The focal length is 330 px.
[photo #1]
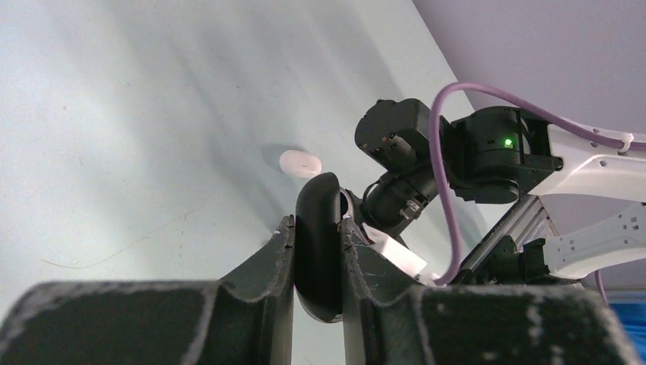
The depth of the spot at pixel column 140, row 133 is 407 mm.
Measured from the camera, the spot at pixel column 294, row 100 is 546 mm away.
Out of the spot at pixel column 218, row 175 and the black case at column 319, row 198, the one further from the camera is the spot at pixel column 218, row 175.
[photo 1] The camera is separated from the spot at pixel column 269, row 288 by 74 mm.
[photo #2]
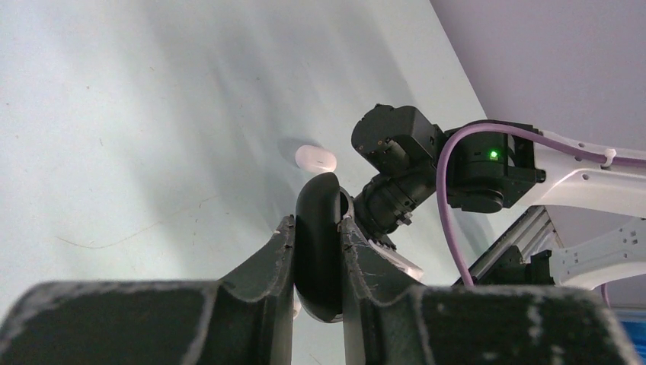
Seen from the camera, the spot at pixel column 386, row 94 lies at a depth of 649 mm.
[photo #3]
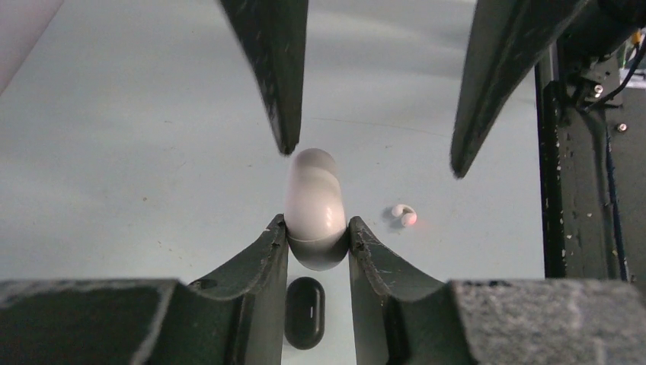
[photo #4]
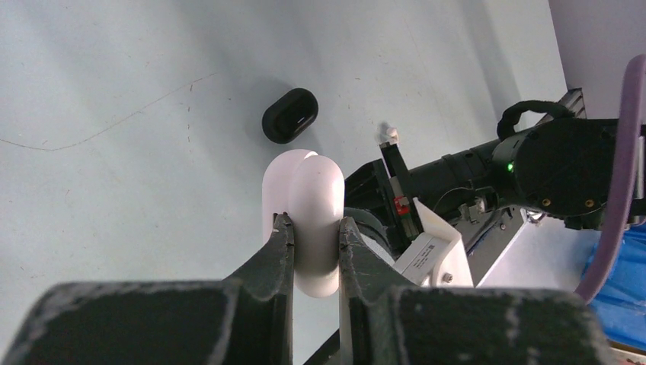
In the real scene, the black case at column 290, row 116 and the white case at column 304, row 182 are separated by 203 mm, point to point.
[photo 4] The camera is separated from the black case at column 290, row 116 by 323 mm.
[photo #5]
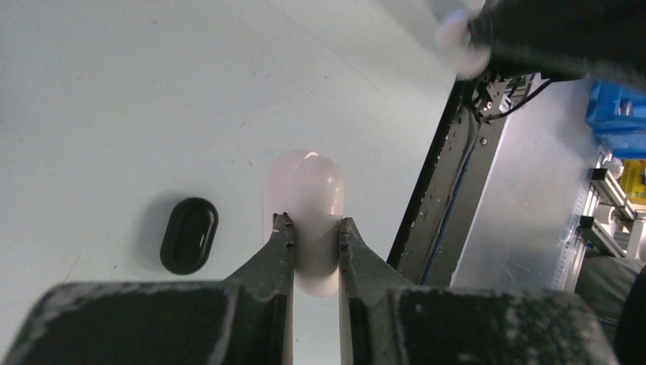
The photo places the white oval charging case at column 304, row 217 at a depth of 133 mm.
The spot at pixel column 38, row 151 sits 233 mm from the camera.
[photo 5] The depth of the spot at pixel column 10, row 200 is 227 mm.
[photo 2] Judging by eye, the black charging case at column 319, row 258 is 130 mm from the camera.
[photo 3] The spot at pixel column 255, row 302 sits 61 mm from the camera.
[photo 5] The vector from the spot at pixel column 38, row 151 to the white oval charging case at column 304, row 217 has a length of 225 mm.
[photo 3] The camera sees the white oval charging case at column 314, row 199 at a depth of 126 mm.
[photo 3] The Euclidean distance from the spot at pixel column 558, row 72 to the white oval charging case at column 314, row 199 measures 474 mm.
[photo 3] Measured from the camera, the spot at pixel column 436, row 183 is 386 mm away.
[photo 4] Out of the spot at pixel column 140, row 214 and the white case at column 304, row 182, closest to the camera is the white case at column 304, row 182.
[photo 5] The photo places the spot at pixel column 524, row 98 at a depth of 524 mm.
